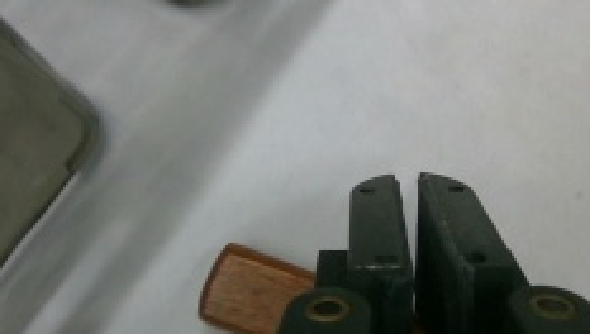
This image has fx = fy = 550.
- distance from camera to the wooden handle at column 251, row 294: 11.2 cm
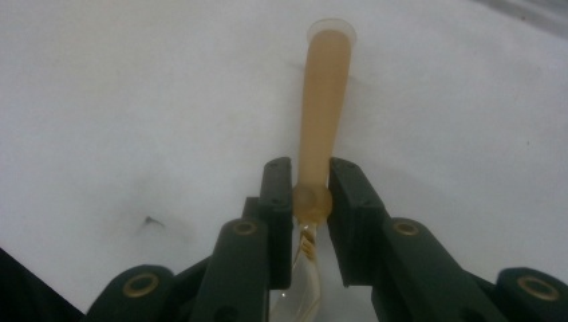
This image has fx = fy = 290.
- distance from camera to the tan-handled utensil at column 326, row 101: 11.5 cm
